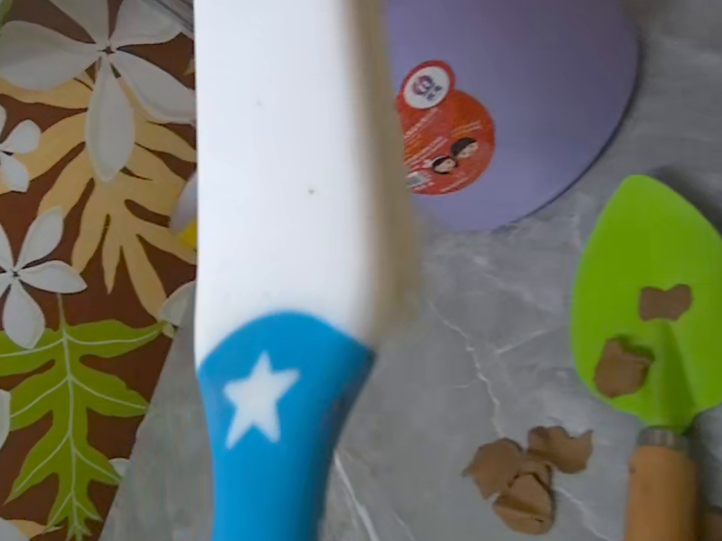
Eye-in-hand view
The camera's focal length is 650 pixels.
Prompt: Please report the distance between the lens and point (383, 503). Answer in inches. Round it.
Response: 15 in

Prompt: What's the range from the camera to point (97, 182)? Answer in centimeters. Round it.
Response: 70 cm

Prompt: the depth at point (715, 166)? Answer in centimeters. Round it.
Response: 33 cm

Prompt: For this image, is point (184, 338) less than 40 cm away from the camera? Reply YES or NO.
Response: NO

